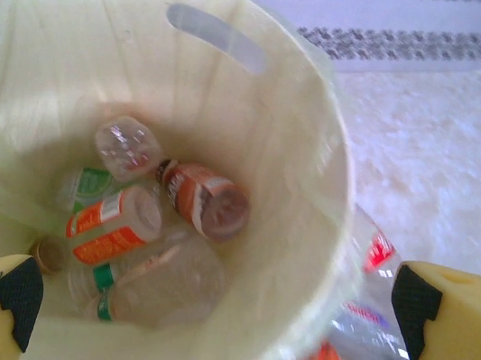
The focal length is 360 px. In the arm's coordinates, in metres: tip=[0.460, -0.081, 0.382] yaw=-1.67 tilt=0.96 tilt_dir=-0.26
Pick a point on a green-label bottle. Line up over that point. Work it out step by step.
Green-label bottle: pixel (85, 184)
Spot straight below the gripper: (144, 321)
Gap right in the picture ≈ -0.084 m
Gap up in the picture ≈ 0.138 m
Picture right, in the arm's axes = (cos(yaw), sin(yaw)) = (cos(-1.67), sin(-1.67)) = (-0.099, -0.995)
Picture up, in the arm's axes = (-sin(yaw), cos(yaw)) = (0.995, -0.099)
Move = gap right × picture right + gap up × picture up = -0.084 × (-0.099, -0.995) + 0.138 × (0.995, -0.099) = (0.146, 0.070) m
Goal = tip + move = (0.460, -0.081) + (0.146, 0.070) = (0.606, -0.011) m
Distance to move = √(0.146² + 0.070²) = 0.162 m
Lined up before the move (within 0.02 m)? 0.162 ≥ 0.02, so no
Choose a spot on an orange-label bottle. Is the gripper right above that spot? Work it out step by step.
Orange-label bottle: pixel (106, 229)
Spot straight below the gripper: (144, 321)
Gap right in the picture ≈ -0.049 m
Gap up in the picture ≈ 0.078 m
Picture right, in the arm's axes = (cos(yaw), sin(yaw)) = (cos(-1.67), sin(-1.67)) = (-0.099, -0.995)
Picture up, in the arm's axes = (-sin(yaw), cos(yaw)) = (0.995, -0.099)
Move = gap right × picture right + gap up × picture up = -0.049 × (-0.099, -0.995) + 0.078 × (0.995, -0.099) = (0.082, 0.041) m
Goal = tip + move = (0.460, -0.081) + (0.082, 0.041) = (0.542, -0.040) m
Distance to move = √(0.082² + 0.041²) = 0.092 m
Lined up (within 0.02 m)? 0.092 ≥ 0.02, so no
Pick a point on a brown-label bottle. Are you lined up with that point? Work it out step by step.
Brown-label bottle: pixel (201, 197)
Spot straight below the gripper: (144, 321)
Gap right in the picture ≈ 0.035 m
Gap up in the picture ≈ 0.101 m
Picture right, in the arm's axes = (cos(yaw), sin(yaw)) = (cos(-1.67), sin(-1.67)) = (-0.099, -0.995)
Picture up, in the arm's axes = (-sin(yaw), cos(yaw)) = (0.995, -0.099)
Move = gap right × picture right + gap up × picture up = 0.035 × (-0.099, -0.995) + 0.101 × (0.995, -0.099) = (0.097, -0.045) m
Goal = tip + move = (0.460, -0.081) + (0.097, -0.045) = (0.557, -0.126) m
Distance to move = √(0.097² + (-0.045)²) = 0.107 m
Lined up (within 0.02 m)? 0.107 ≥ 0.02, so no
